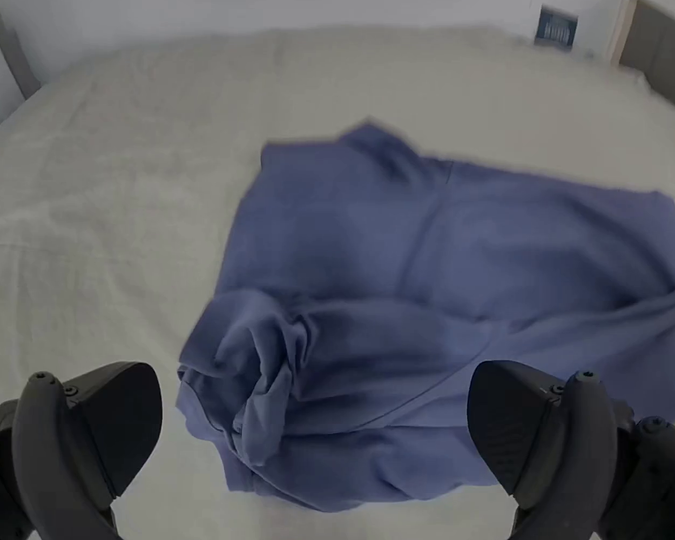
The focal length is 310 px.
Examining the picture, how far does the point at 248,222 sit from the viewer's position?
0.26 m

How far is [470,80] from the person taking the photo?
0.46 metres

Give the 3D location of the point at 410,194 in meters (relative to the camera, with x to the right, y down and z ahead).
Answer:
(0.069, -0.070, 0.276)

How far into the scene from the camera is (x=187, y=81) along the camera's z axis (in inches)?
17.55

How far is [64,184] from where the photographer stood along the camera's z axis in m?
0.29

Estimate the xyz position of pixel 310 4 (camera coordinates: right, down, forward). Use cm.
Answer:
(-6.3, -71.0, 61.1)

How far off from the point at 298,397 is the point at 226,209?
187mm

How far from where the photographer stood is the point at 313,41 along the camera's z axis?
1.836 ft

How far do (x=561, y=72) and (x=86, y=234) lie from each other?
103.4 centimetres

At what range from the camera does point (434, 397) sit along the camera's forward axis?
0.20 metres

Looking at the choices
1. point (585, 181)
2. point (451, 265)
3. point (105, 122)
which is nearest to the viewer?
point (451, 265)

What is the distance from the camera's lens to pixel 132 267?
0.24 metres

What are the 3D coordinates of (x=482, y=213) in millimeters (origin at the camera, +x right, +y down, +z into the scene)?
(142, -51, 276)

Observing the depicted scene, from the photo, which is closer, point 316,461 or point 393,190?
point 316,461

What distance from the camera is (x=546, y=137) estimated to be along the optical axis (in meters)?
0.37

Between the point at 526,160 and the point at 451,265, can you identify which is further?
the point at 526,160

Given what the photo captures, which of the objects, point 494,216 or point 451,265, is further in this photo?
point 494,216

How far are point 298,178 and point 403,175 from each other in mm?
101

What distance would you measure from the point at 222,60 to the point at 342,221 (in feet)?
1.69

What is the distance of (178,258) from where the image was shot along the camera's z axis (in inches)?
9.91

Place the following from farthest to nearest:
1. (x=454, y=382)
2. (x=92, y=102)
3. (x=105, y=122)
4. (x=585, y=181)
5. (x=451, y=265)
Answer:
(x=92, y=102) → (x=105, y=122) → (x=585, y=181) → (x=451, y=265) → (x=454, y=382)

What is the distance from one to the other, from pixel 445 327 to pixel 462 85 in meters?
0.44

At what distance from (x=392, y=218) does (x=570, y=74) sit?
0.79 meters
